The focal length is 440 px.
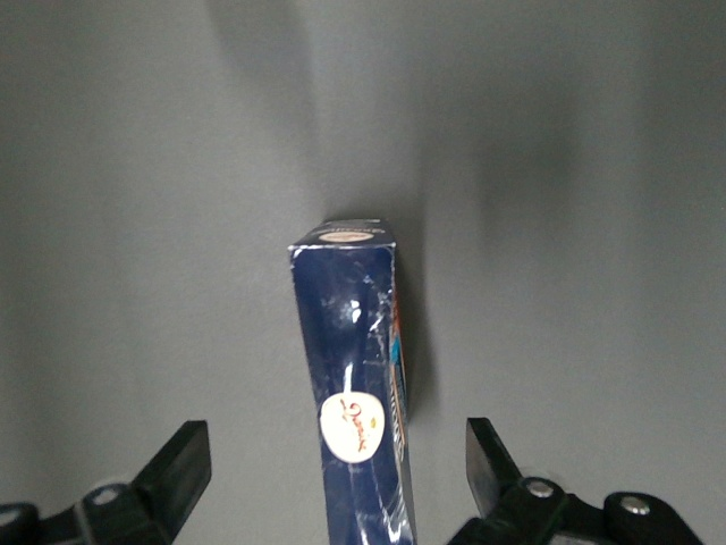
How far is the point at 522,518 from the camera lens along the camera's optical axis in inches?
3.62

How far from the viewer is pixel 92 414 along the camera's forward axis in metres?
0.282

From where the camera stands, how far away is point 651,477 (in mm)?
290

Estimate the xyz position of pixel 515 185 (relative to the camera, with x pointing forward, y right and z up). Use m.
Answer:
(0.256, 0.087, 0.054)

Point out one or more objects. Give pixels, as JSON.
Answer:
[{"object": "cookie box", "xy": [353, 385]}]

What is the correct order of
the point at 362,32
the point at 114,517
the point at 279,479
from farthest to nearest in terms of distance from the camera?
the point at 279,479, the point at 362,32, the point at 114,517

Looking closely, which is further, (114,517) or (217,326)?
(217,326)

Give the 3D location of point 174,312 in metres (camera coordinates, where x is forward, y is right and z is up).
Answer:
(0.267, -0.117, -0.021)

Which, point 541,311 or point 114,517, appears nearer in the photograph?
point 114,517

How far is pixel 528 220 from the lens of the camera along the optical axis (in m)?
0.260

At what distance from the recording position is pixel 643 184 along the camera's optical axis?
0.837ft

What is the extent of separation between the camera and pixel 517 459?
0.288 m

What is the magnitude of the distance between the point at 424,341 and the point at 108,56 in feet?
0.793

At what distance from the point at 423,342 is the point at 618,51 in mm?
196

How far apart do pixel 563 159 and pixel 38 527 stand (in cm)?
27.3

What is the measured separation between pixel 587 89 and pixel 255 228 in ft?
0.666

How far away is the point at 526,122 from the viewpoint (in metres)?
0.248

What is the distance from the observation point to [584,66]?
24.1cm
